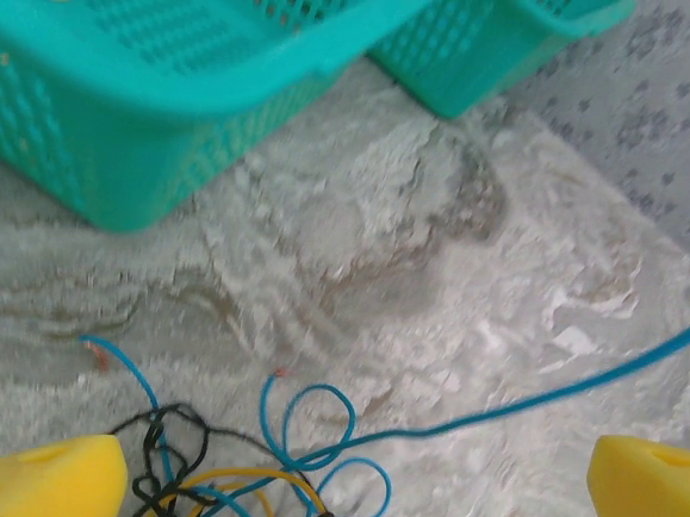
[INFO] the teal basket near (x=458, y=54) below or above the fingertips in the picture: Above
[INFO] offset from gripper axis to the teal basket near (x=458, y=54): Right by 7.0 cm / up by 7.8 cm
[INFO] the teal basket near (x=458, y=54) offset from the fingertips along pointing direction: 28.8 cm
